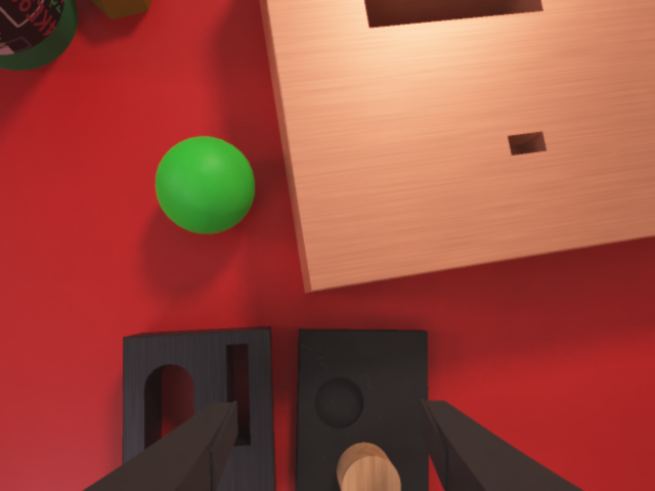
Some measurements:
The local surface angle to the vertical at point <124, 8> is 0 degrees.
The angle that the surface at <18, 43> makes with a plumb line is 0 degrees.
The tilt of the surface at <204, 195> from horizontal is 25 degrees.
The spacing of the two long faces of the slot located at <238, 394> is 0.4 in.
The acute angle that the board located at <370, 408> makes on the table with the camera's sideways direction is 89 degrees.
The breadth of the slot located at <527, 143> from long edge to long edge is 0.3 in.
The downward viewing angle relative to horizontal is 81 degrees.
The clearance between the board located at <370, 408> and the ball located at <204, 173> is 2.2 in.
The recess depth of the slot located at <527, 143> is 0.7 in.
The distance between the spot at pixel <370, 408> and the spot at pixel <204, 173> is 5.1 in.
